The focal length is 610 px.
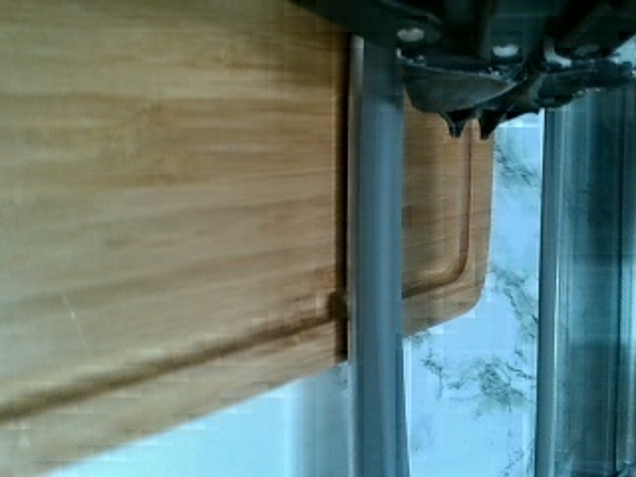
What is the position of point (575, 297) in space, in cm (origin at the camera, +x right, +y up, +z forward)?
(13.9, -3.2, 32.4)

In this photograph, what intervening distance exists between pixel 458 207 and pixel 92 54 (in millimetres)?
145

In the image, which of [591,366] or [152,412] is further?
[591,366]

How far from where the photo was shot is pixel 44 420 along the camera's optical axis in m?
0.141

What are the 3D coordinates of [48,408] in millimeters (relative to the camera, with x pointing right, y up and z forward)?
(-59, -37, 141)

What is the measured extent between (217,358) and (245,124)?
0.064 meters

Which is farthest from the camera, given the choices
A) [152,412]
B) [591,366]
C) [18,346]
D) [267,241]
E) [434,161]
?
[591,366]

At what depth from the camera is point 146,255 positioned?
15.4 cm

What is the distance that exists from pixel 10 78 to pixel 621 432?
313 mm

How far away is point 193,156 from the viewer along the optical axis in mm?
160

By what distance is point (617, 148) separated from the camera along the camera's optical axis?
30.9cm

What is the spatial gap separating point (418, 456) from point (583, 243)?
0.149m

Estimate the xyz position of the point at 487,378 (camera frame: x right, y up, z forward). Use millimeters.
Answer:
(82, -67, 291)

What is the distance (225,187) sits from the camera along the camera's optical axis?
0.167 meters

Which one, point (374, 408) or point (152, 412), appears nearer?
point (152, 412)

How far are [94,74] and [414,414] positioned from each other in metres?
0.182

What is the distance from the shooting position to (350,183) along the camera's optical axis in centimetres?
19.1

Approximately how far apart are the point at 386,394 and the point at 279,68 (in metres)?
0.101

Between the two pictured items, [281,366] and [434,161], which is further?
[434,161]

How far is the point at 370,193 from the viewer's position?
0.186m

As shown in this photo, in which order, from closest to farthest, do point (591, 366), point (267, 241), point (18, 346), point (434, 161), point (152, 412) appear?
point (18, 346) < point (152, 412) < point (267, 241) < point (434, 161) < point (591, 366)

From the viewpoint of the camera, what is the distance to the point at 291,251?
18.3 centimetres

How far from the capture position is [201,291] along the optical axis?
0.539ft
